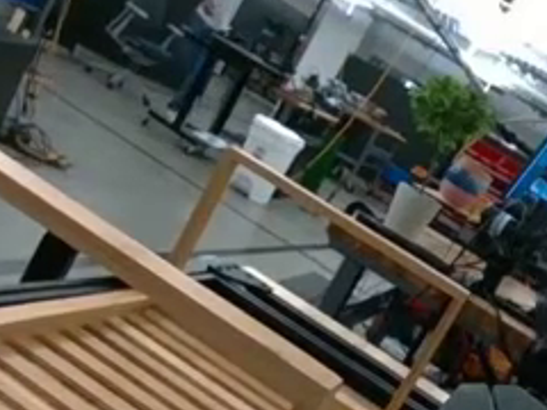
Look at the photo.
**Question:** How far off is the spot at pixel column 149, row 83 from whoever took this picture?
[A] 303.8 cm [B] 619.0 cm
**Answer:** B

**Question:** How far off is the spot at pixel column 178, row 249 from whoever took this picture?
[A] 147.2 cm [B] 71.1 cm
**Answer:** B

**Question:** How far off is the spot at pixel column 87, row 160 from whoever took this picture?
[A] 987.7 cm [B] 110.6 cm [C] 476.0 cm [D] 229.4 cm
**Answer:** C

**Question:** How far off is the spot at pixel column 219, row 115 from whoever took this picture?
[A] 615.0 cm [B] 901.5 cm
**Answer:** A

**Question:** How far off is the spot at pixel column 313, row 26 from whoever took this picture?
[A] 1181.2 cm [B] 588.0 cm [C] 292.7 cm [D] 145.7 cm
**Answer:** B

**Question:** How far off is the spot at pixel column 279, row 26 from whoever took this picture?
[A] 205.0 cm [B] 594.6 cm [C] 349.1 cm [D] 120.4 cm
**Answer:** B

